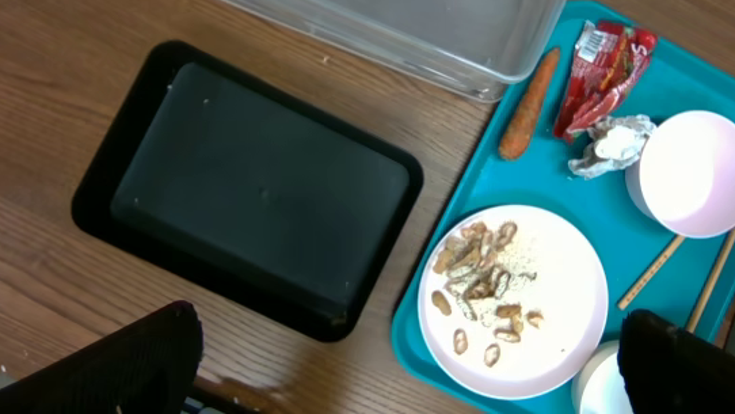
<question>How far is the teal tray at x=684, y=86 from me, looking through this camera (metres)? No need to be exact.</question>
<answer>Estimated at 0.46 m.</answer>
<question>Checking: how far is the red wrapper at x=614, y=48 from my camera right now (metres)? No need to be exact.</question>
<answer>Its depth is about 0.44 m.</answer>
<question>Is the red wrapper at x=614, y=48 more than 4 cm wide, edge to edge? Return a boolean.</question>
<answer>True</answer>
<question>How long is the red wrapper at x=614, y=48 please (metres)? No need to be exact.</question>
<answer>About 0.12 m, I think.</answer>
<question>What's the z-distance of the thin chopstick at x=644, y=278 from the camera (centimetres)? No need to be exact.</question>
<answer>About 45 cm.</answer>
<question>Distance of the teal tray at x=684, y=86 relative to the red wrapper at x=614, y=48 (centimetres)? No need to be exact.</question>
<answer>Straight line: 9 cm.</answer>
